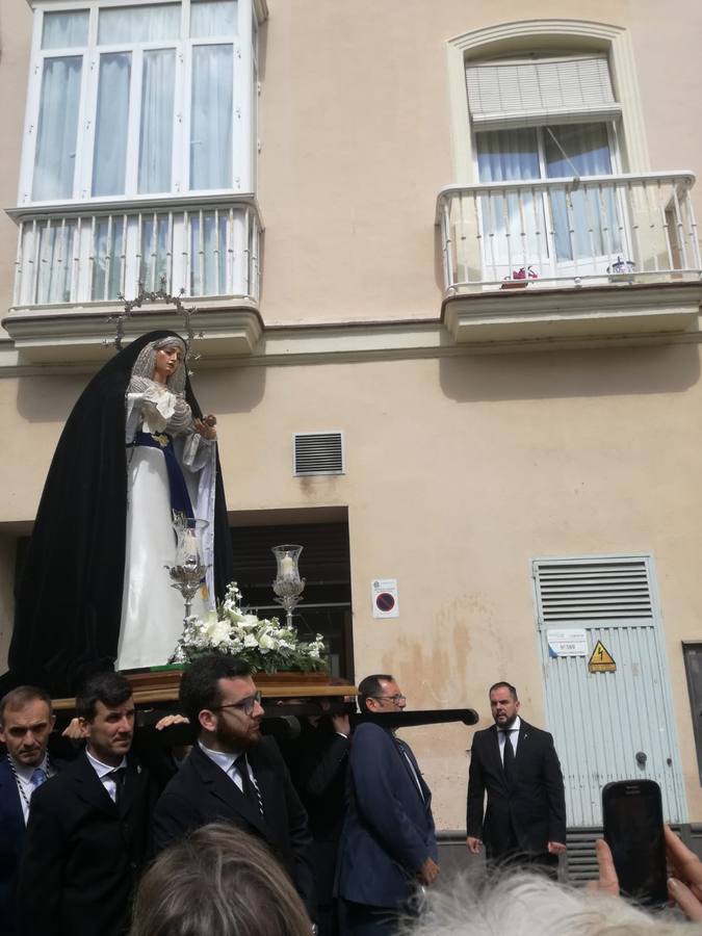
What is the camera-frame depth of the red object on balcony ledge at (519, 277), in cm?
830.5
